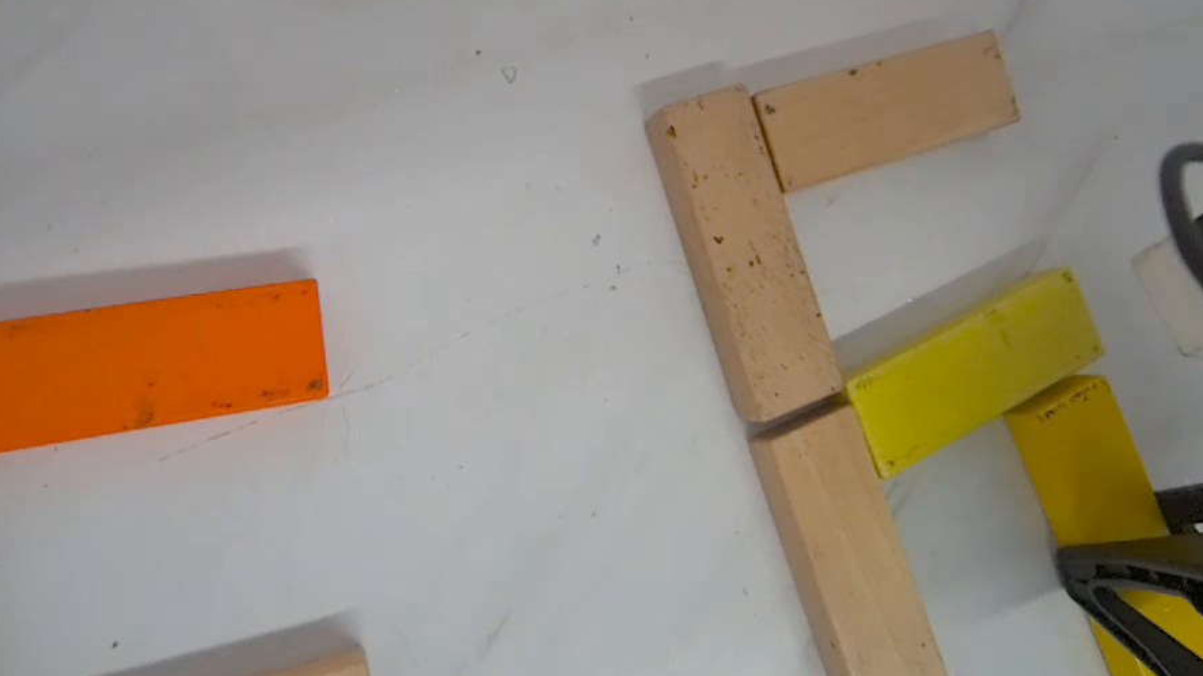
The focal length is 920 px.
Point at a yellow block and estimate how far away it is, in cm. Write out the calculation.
Location: (1020, 342)
Edge pixels: (948, 324), (999, 415)
Size in pixels = √((999 - 948)² + (415 - 324)²) = 104 px
True size ≈ 3.1 cm
Distance = focal length × true size / size in pixels = 920 × 3.1 / 104 = 27.4 cm
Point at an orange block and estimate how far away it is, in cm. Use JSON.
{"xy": [34, 382], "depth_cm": 21.8}
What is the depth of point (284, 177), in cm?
25.1
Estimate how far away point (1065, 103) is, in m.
0.315
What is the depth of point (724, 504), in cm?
26.8
